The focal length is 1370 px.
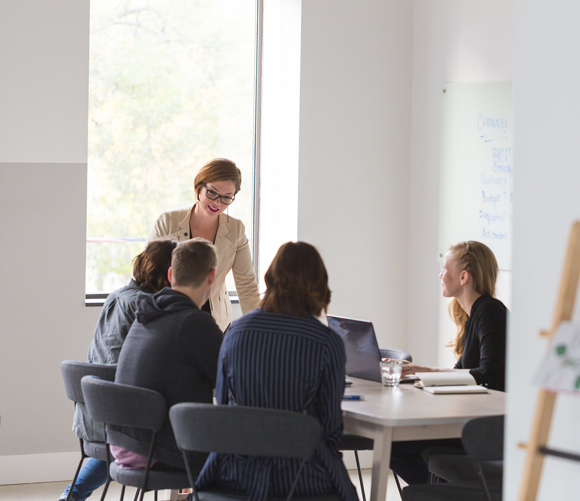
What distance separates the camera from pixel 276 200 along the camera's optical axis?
29.6 feet

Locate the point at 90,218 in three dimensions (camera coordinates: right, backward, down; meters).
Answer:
(-1.24, -8.54, -0.20)

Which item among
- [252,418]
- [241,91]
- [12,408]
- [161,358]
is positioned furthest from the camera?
[241,91]

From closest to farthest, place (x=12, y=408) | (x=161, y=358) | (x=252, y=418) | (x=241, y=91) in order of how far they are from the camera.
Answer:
(x=252, y=418) → (x=161, y=358) → (x=12, y=408) → (x=241, y=91)

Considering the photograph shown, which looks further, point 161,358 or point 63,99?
point 63,99

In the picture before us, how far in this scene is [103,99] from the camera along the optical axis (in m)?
8.55

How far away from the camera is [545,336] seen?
10.2 feet

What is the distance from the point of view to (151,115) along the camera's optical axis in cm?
878

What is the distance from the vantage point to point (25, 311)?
773cm

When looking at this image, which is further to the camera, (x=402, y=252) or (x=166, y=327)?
(x=402, y=252)

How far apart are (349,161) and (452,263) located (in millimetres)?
2851

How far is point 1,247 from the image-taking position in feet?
25.1

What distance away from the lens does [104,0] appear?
27.8 feet

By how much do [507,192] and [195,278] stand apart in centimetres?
276

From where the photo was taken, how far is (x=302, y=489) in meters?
4.11

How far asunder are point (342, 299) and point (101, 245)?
1.57 meters

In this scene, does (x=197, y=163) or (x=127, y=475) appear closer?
(x=127, y=475)

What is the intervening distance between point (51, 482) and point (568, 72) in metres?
5.26

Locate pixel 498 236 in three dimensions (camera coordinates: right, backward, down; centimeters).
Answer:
(111, -727, -7)

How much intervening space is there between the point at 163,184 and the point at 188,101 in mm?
575

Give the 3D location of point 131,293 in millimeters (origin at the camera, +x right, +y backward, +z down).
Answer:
(-617, -5336, 167)

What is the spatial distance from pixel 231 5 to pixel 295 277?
5.08 metres

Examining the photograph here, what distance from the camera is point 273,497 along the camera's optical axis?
13.4 feet
